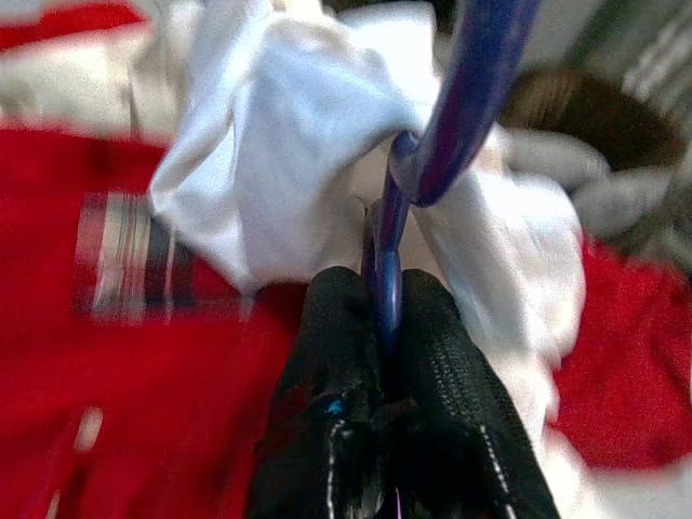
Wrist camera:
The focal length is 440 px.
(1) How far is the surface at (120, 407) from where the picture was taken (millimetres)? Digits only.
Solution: 186
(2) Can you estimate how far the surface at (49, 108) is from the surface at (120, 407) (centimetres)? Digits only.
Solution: 17.4
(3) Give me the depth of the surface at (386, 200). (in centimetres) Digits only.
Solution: 7.3
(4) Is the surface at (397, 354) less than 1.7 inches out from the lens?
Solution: Nope
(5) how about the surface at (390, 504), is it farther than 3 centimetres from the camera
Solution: Yep
